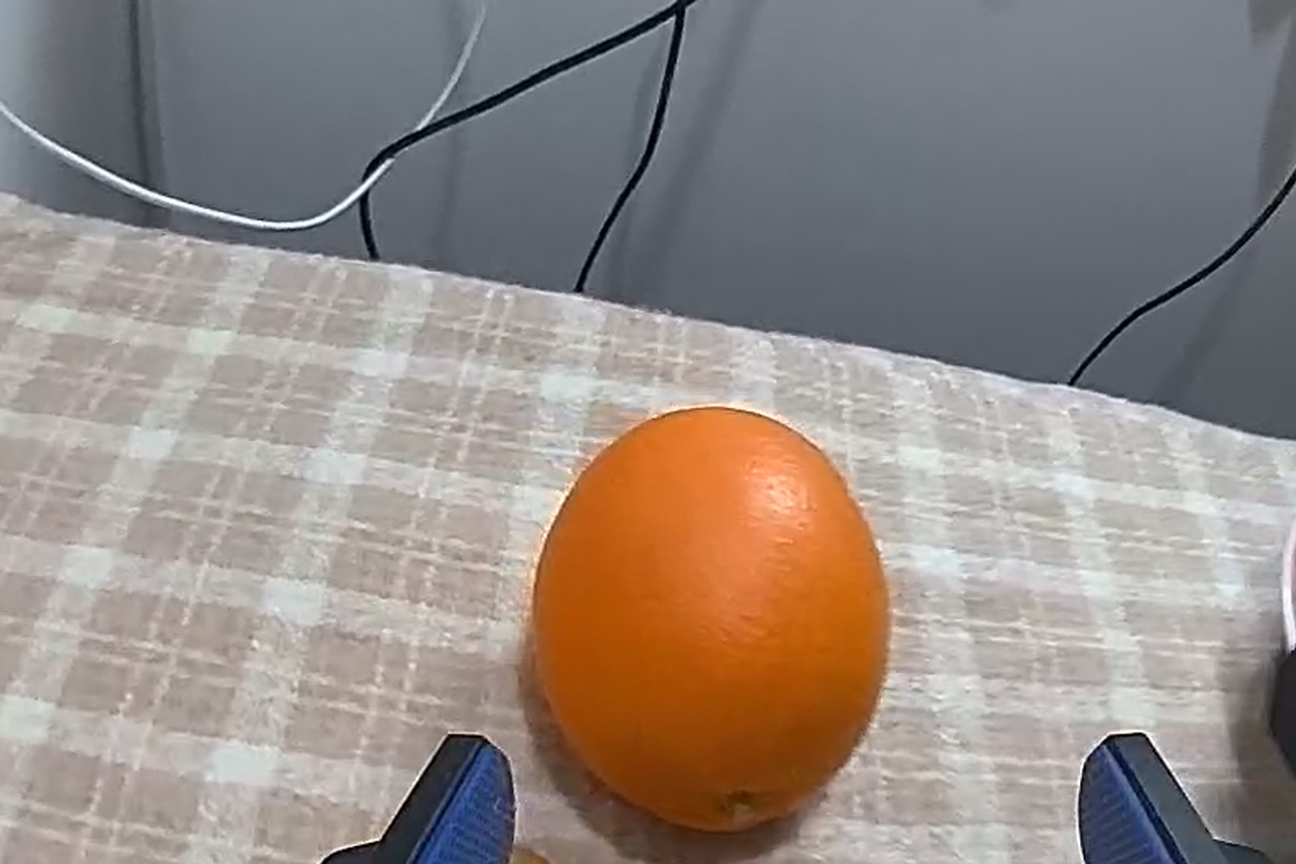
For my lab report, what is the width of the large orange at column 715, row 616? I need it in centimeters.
Roughly 6.2 cm.
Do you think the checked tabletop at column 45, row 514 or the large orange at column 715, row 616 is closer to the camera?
The large orange is the nearer one.
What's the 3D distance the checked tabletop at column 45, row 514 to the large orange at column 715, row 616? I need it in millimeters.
It comes to 155 mm.
